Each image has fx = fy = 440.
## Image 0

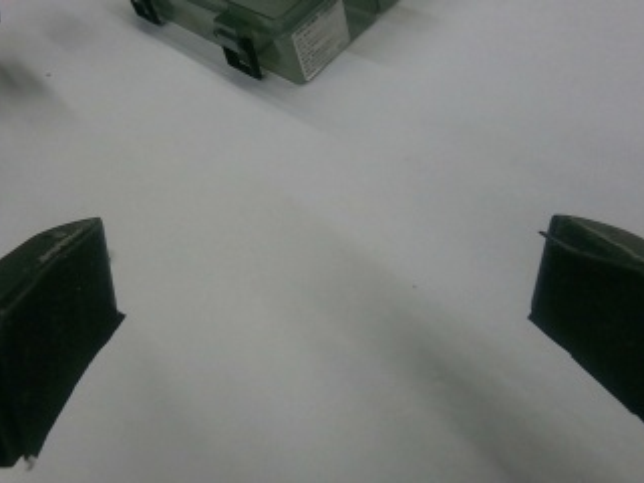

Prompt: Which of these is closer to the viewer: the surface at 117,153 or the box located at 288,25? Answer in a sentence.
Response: From the camera's viewpoint, the closer of the surface at 117,153 and the box located at 288,25 is the box located at 288,25.

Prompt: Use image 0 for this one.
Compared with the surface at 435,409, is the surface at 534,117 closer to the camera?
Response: Nope.

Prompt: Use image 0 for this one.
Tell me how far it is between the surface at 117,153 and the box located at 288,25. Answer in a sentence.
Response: The real-world distance between the surface at 117,153 and the box located at 288,25 is approximately 12.1 centimetres.

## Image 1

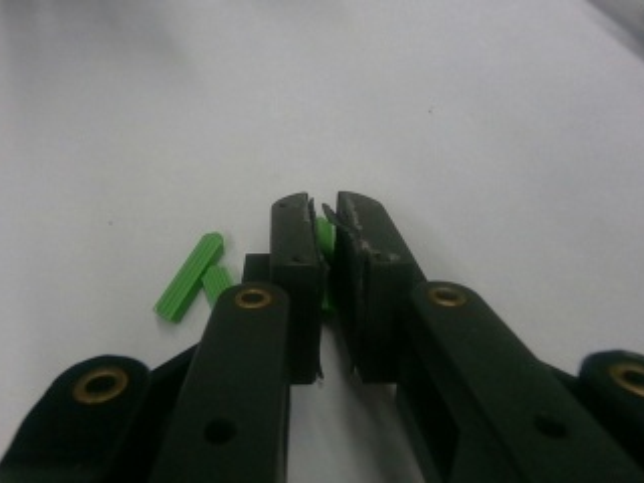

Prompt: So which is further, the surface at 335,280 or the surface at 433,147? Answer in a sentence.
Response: Comparing how far the surface at 335,280 and the surface at 433,147 are from the camera, the farther is the surface at 433,147.

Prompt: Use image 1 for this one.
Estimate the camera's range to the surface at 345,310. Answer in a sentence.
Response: The distance from the camera to the surface at 345,310 is 8.6 centimetres.

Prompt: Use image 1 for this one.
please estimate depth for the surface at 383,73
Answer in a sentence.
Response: The camera sees the surface at 383,73 at a depth of 14.0 centimetres.

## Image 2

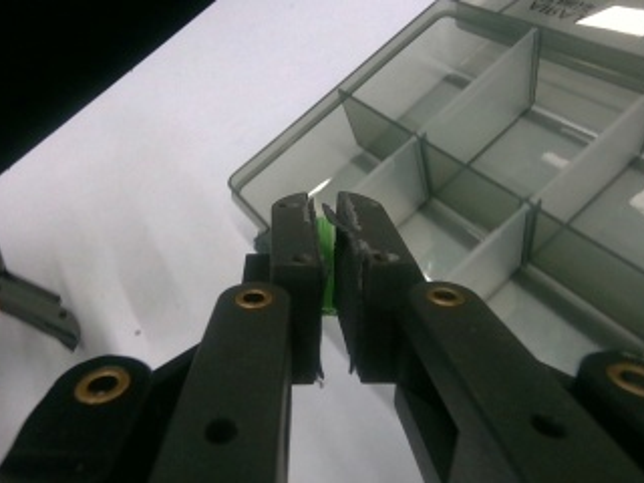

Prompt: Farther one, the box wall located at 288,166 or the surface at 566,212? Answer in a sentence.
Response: Out of the box wall located at 288,166 and the surface at 566,212, the one further from the camera is the box wall located at 288,166.

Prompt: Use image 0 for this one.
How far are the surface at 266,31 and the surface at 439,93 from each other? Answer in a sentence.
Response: As the crow flies, the surface at 266,31 to the surface at 439,93 is 8.8 centimetres.

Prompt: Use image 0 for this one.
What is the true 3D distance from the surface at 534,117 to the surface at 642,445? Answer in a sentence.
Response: The real-world distance between the surface at 534,117 and the surface at 642,445 is approximately 12.5 centimetres.

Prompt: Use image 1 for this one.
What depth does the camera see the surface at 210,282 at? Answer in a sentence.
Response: The distance between the lens and the surface at 210,282 is 10.6 centimetres.

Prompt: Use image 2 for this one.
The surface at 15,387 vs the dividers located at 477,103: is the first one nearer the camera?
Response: Nope.

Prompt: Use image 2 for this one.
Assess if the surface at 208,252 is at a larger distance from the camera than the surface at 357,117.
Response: Yep.

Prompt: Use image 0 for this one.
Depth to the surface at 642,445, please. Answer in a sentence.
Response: The surface at 642,445 lies at roughly 12.3 centimetres from the camera.

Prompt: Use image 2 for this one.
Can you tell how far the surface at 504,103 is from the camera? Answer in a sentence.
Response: Measured from the camera, the surface at 504,103 is 18.9 centimetres away.

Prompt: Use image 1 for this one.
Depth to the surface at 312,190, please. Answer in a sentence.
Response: The surface at 312,190 is at a depth of 12.2 centimetres.

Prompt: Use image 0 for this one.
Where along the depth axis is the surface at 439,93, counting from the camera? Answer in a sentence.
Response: The camera sees the surface at 439,93 at a depth of 20.9 centimetres.

